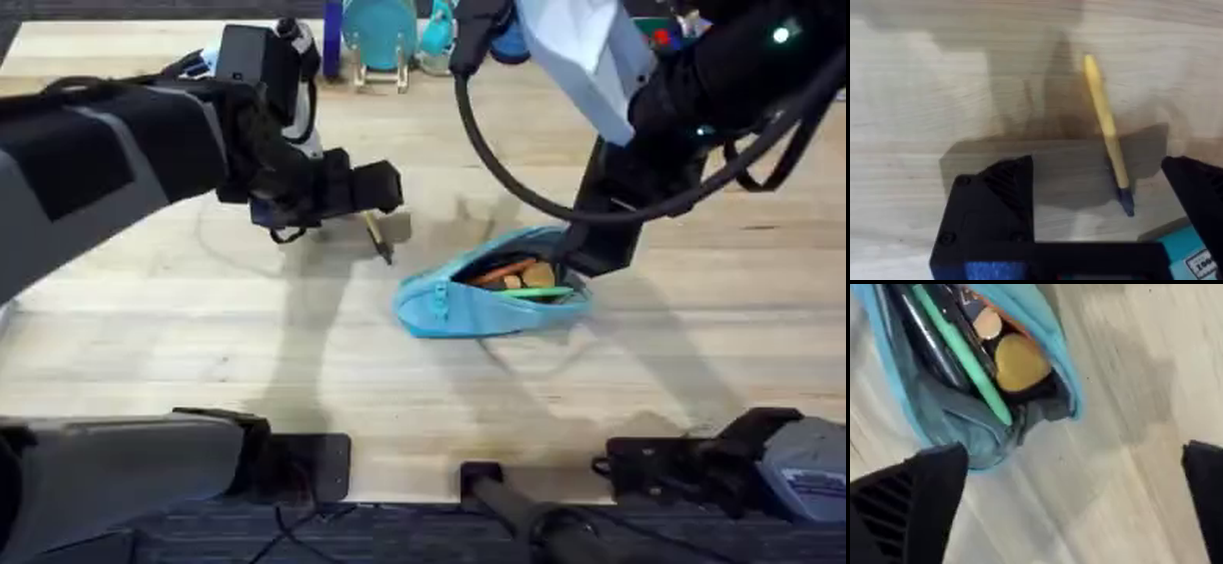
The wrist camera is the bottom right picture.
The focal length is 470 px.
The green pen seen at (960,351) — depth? 31.5cm
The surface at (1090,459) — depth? 40.4cm
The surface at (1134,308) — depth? 35.6cm
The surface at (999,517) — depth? 42.1cm
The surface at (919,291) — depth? 29.7cm
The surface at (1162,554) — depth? 45.1cm
